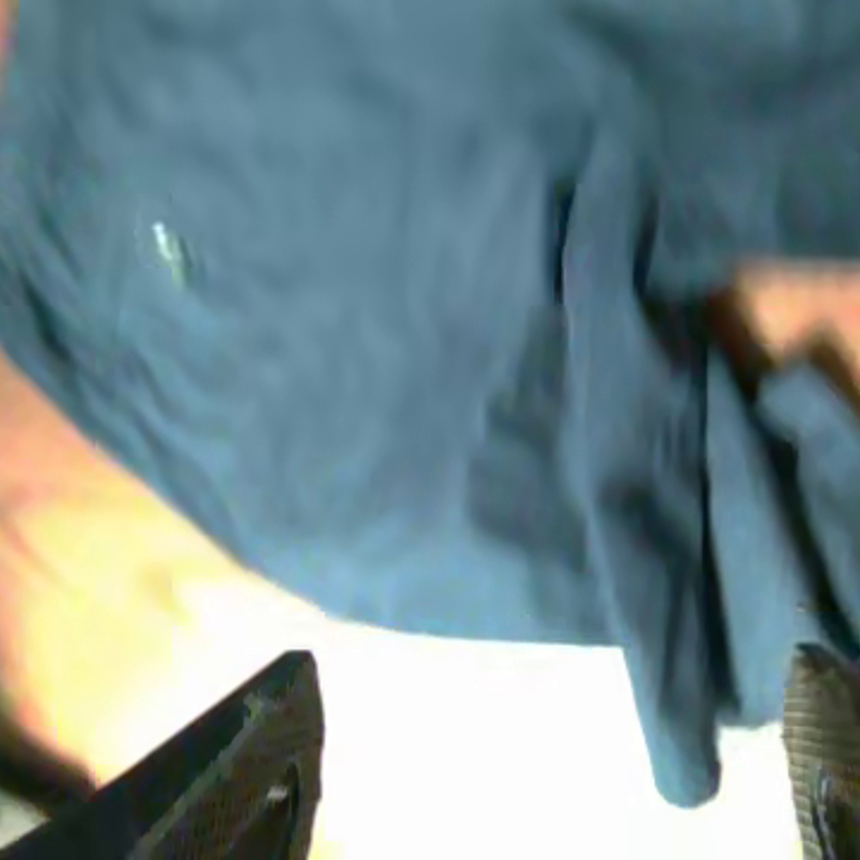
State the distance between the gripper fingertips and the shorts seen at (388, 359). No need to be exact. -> 25 cm
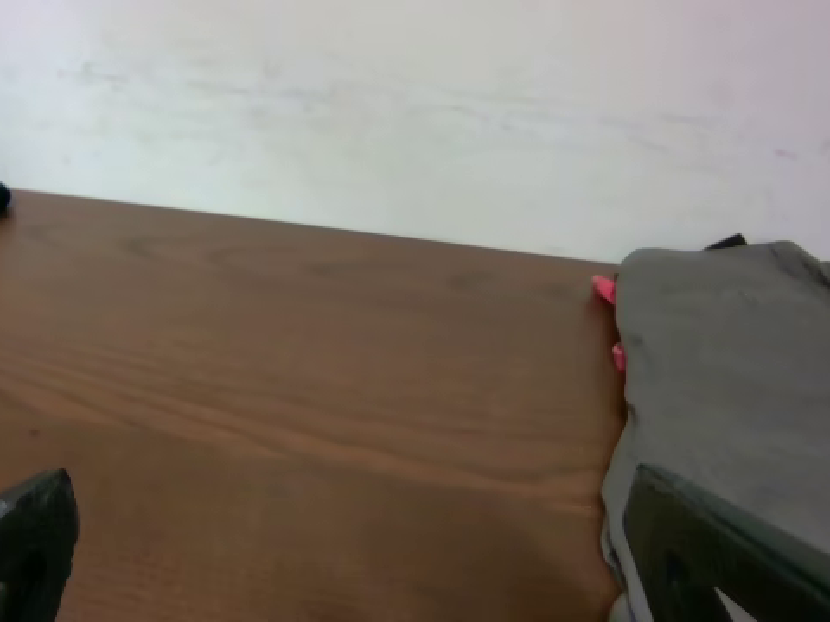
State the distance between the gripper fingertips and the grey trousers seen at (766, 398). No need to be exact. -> 37 cm
